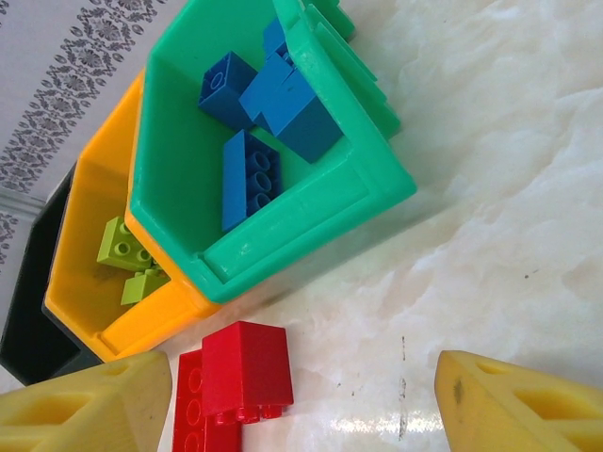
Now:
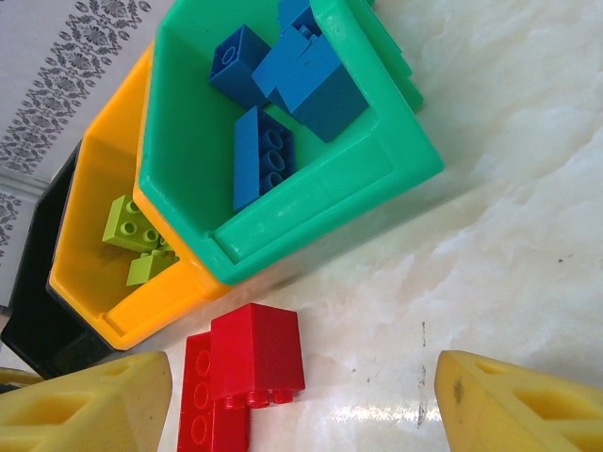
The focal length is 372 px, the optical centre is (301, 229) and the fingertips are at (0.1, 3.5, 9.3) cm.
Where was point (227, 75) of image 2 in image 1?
[215, 100]
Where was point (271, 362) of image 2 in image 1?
[260, 378]
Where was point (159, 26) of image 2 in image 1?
[150, 54]
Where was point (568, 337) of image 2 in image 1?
[534, 350]
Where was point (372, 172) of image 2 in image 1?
[350, 195]
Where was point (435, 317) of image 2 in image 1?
[414, 332]
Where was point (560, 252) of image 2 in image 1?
[526, 269]
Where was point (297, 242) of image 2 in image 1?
[282, 262]
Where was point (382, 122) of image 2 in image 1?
[356, 150]
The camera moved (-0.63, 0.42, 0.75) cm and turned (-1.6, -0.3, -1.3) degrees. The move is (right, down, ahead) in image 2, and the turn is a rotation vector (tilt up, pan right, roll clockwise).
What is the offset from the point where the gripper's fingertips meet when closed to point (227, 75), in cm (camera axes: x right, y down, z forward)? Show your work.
Match in image 1: (215, 100)
Lens distortion: small
With the camera's turn undone = (215, 100) rotated by (1.6, 0.3, 1.3) degrees = (219, 86)
Shift in y = 86 - 75 = 11 px
Pixels from centre = 86 - 229 = -143 px
Depth = (focal length · move down - pixels from centre · move ahead) / shift = (372 · 0.42 - (-143) · 0.75) / 11 = (156.24 - (-107.25)) / 11 = 263.49 / 11 = 24.0 cm
Right of the camera = (x - centre x) · depth / focal length = (227 - 301) · 24.0 / 372 = -4.8 cm
Down from the camera = (y - centre y) · depth / focal length = (75 - 229) · 24.0 / 372 = -9.9 cm
From the fingertips = (right, down, depth) - fingertips = (-4.8, -9.9, 24.0) - (0.1, 3.5, 9.3) = (-4.9, -13.4, 14.7) cm
Would the fingertips close on that exact spot? no
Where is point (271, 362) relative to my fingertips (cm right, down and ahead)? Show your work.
Match in image 1: (260, 378)
Lens distortion: small
With the camera's turn undone = (260, 378) rotated by (1.6, 0.3, 1.3) degrees = (259, 365)
Shift in x = 259 - 271 = -12 px
Pixels from centre = 259 - 301 = -42 px
Depth = (focal length · move right - pixels from centre · move ahead) / shift = (372 · (-0.63) - (-42) · 0.75) / (-12) = (-234.36 - (-31.5)) / (-12) = -202.86 / (-12) = 16.9 cm
Right of the camera = (x - centre x) · depth / focal length = (271 - 301) · 16.9 / 372 = -1.4 cm
Down from the camera = (y - centre y) · depth / focal length = (362 - 229) · 16.9 / 372 = 6.0 cm
From the fingertips = (right, down, depth) - fingertips = (-1.4, 6.0, 16.9) - (0.1, 3.5, 9.3) = (-1.5, 2.5, 7.6) cm
Would the fingertips close on that exact spot? no
